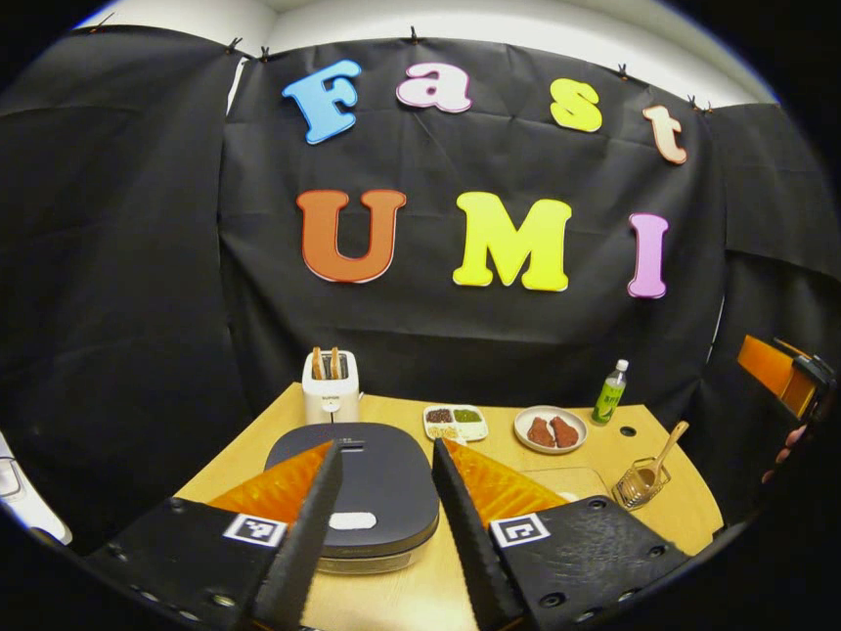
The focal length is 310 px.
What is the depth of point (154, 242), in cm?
60.4
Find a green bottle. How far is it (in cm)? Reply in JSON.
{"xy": [609, 392], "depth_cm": 58.8}
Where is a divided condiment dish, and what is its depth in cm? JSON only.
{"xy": [456, 423], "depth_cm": 67.3}
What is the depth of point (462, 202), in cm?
79.5
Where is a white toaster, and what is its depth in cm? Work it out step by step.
Position in the image: (331, 387)
Endpoints: (302, 388), (359, 385)
Size in the image = sqrt((359 - 302)^2 + (388 - 385)^2) = 57 px
Physical size ≈ 11.0 cm
Distance from the camera = focal length * physical size / size in the image = 310 * 11.0 / 57 = 59.8 cm
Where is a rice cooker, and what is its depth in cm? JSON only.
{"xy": [372, 469], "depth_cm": 31.9}
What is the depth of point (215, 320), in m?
0.822
